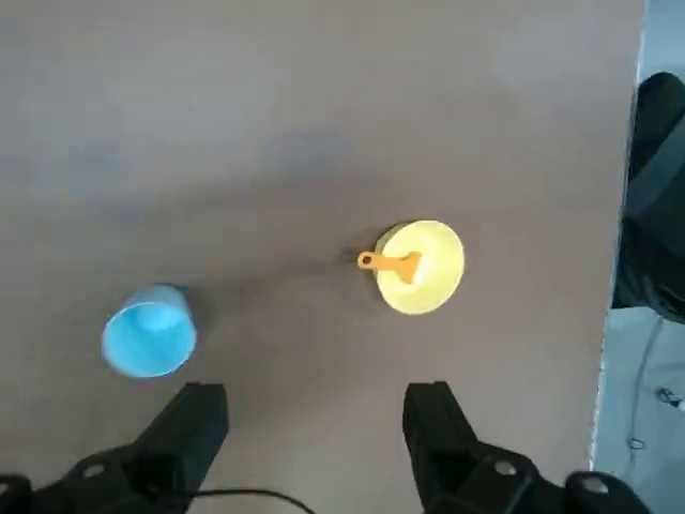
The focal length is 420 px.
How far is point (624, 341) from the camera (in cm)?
194.7
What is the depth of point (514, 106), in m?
0.537
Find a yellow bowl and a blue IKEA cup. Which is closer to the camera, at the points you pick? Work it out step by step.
Yellow bowl: at (429, 238), depth ≈ 53.9 cm
Blue IKEA cup: at (151, 336), depth ≈ 44.6 cm
Comparison: 44.6 < 53.9
Closer to the camera: blue IKEA cup
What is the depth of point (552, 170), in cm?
58.4
